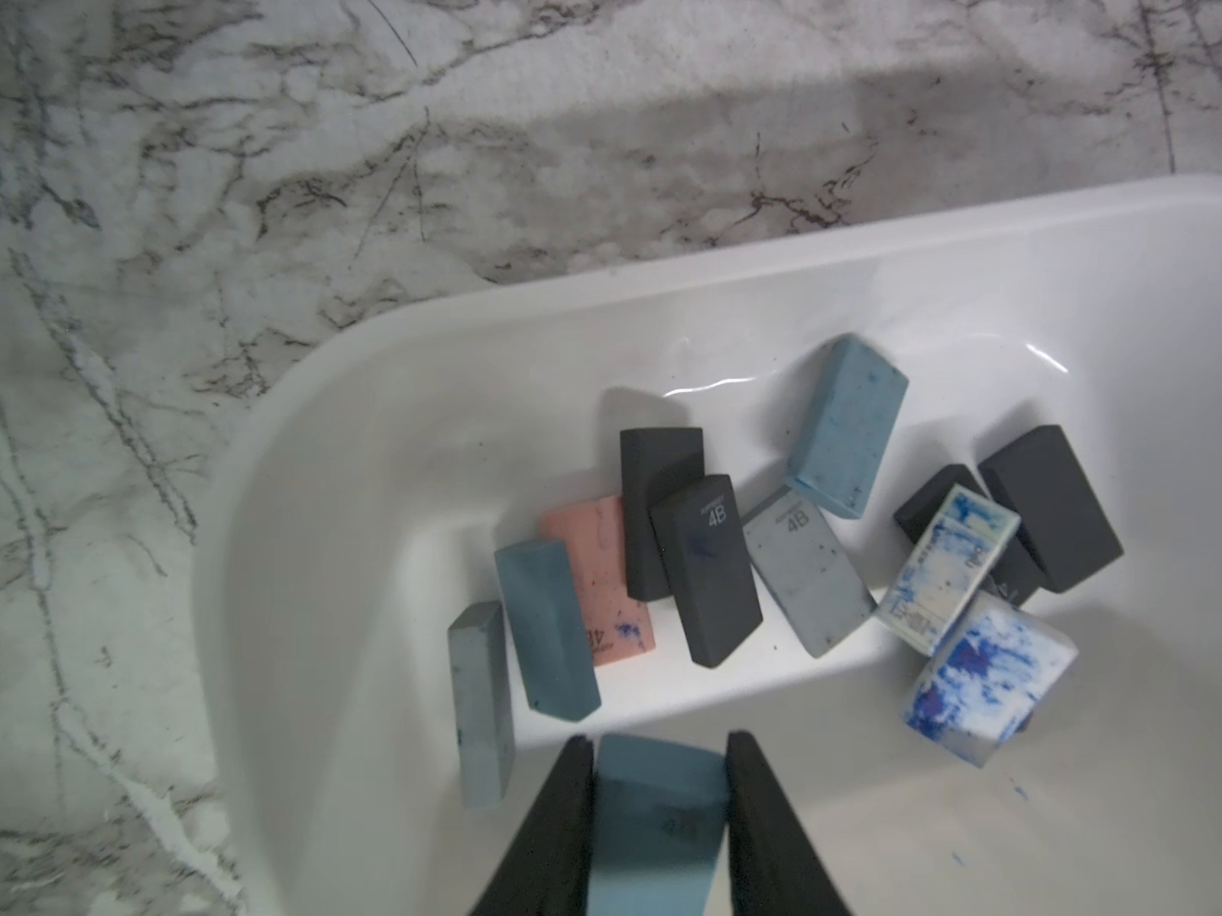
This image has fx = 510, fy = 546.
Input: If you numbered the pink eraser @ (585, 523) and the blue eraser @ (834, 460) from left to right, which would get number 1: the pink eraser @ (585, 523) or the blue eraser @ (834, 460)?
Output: the pink eraser
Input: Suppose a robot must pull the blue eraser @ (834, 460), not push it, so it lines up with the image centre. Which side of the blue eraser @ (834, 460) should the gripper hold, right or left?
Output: left
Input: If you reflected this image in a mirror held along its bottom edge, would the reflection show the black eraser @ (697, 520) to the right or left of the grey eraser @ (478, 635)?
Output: right
